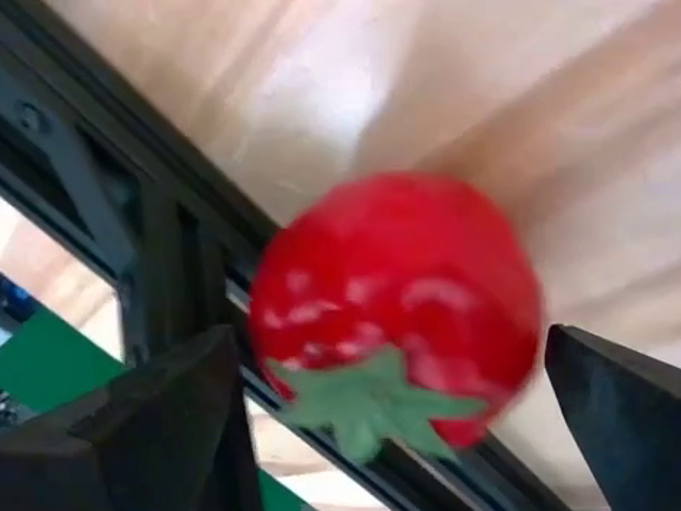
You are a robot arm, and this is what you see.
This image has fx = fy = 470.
Q: The dark frame rail near [117, 214] and the red tomato near [391, 307]: which of them is farther from the lens? Tell me briefly.
A: The dark frame rail lies farther out.
Q: Camera distance of the surface at [541, 324]? Tell me briefly.
A: Roughly 103 mm.
Q: What's the depth to the surface at [674, 265]? Tell me briefly.
A: 125 mm from the camera.
Q: What is the depth value of the surface at [340, 203]? Tell me briefly.
A: The surface at [340, 203] sits about 103 mm away.
Q: How far is the surface at [117, 437] from where the picture was taken? Tell me briefly.
A: It's 63 mm away.
Q: Could you work out the distance between the red tomato near [391, 307] and the dark frame rail near [117, 214]? Tell me briefly.
A: Best guess: 88 mm.
Q: The surface at [57, 23] vs the surface at [122, 439]: how much deeper into the scene is the first? Tell me briefly.
A: I'd say 77 mm.
